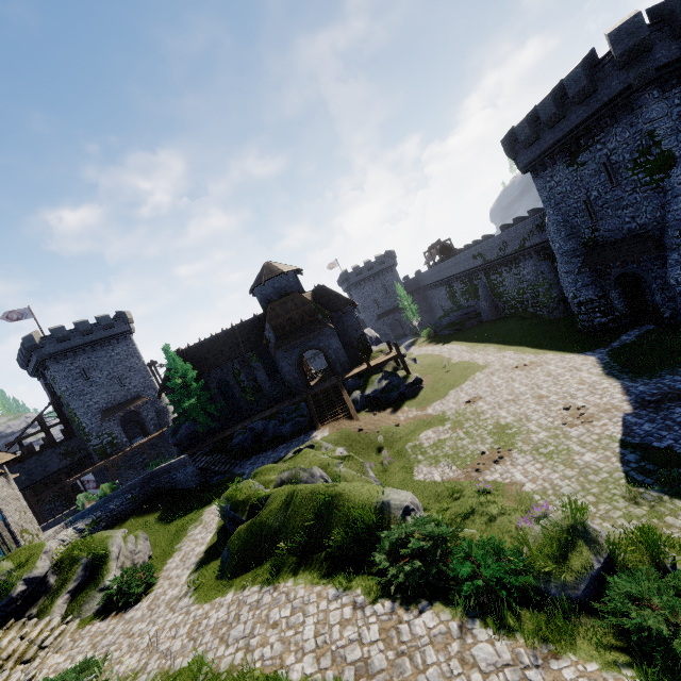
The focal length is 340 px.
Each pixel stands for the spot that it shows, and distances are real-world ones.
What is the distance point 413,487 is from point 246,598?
9471mm

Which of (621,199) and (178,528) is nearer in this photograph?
(178,528)

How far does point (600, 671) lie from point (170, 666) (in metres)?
9.79

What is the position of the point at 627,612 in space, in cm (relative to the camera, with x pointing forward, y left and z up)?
(616, -518, -492)

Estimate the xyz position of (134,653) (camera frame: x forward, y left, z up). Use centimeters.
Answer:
(1010, 611, -930)

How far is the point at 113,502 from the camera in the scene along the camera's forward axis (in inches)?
969

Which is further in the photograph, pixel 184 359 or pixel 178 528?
pixel 184 359

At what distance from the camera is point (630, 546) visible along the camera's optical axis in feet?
25.3

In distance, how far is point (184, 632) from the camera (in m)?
9.98

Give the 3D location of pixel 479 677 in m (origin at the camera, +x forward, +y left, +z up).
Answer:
(6.20, -2.53, -6.13)

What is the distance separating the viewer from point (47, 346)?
133 ft

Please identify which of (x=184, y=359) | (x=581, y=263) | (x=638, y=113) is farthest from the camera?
(x=184, y=359)

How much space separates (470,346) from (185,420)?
1216 inches

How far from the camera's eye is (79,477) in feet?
123

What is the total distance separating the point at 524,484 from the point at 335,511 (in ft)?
26.3

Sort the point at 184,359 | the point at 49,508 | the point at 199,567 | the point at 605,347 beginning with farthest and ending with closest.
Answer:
1. the point at 49,508
2. the point at 184,359
3. the point at 605,347
4. the point at 199,567

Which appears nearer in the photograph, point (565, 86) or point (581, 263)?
point (565, 86)

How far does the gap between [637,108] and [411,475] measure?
2350cm

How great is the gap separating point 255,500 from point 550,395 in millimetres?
17037

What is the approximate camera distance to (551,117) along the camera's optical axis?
22.6 m

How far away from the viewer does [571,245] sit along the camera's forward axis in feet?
86.5

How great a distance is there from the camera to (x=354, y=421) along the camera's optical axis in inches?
1016

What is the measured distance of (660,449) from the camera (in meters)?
12.4
